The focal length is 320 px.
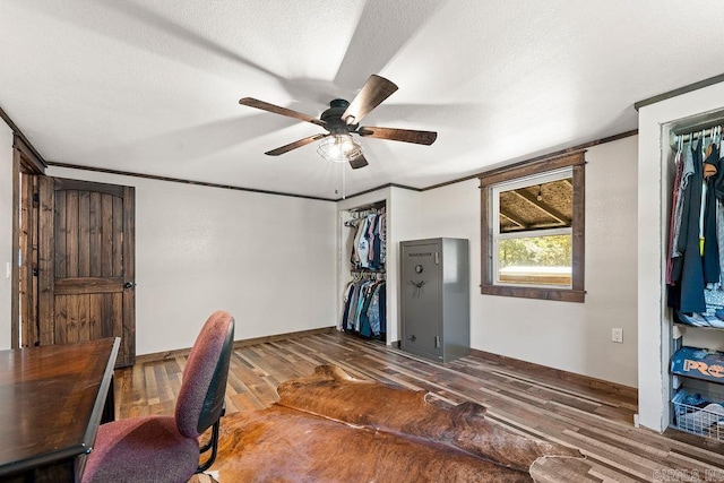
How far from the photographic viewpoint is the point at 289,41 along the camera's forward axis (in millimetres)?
1528

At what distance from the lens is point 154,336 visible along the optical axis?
12.7 ft

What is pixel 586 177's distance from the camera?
2996 millimetres

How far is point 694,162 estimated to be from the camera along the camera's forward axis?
2096 mm

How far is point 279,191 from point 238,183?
2.18 feet

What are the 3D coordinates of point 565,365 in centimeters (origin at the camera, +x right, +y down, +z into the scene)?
(195, 120, 310)

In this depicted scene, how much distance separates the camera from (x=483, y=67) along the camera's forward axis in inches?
69.0

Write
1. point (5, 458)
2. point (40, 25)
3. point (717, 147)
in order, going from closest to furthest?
point (5, 458) < point (40, 25) < point (717, 147)

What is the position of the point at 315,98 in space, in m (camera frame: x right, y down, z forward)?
(-0.30, -0.91, 2.06)

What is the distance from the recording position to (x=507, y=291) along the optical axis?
11.9 ft

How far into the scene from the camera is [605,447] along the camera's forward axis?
2006 mm

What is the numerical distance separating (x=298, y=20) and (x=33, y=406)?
1674 mm

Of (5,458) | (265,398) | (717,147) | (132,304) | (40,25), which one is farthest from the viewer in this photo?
(132,304)

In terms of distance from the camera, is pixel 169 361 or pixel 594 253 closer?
pixel 594 253

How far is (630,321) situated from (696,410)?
726mm

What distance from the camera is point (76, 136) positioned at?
2682mm

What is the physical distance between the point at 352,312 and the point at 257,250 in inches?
66.8

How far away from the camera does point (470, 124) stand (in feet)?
8.20

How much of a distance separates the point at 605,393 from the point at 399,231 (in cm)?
273

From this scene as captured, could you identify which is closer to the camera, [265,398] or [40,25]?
[40,25]

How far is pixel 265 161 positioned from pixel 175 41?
185cm

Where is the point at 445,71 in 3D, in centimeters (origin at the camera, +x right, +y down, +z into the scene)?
(46, -94, 178)
